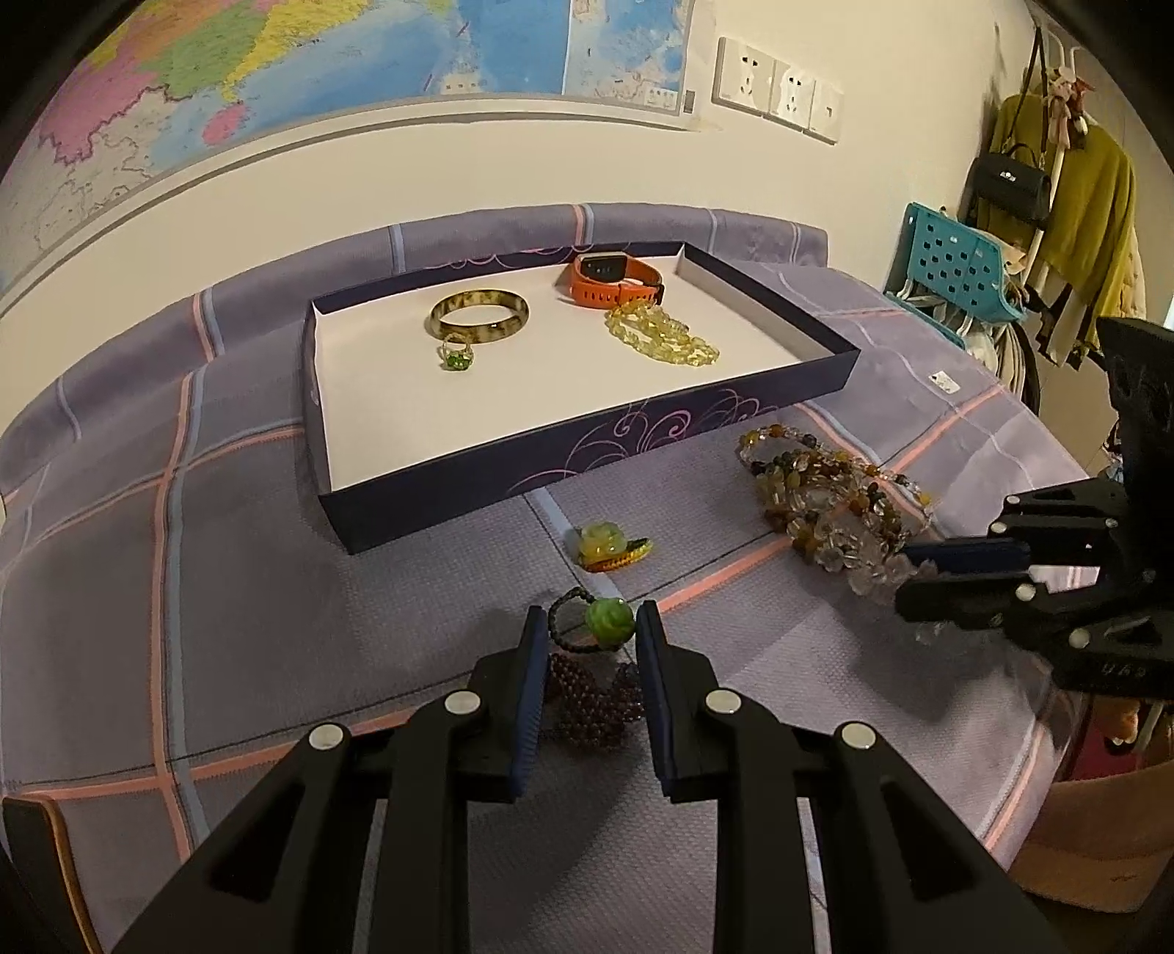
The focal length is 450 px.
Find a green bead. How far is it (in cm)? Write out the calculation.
Position in the image: (609, 621)
Endpoints: (609, 598), (609, 649)
Apparent size = 649 - 598 = 51 px
Real size ≈ 1.5 cm
Distance from the camera = focal length × real size / apparent size = 450 × 1.5 / 51 = 13.2 cm
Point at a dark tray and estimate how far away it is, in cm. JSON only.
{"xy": [587, 456], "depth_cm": 17.8}
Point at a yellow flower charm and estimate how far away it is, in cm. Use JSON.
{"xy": [605, 547], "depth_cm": 15.2}
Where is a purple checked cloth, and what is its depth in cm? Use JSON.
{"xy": [219, 588], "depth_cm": 12.9}
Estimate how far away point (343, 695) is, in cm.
11.5
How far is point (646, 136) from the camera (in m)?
0.333
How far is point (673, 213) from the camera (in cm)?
39.7
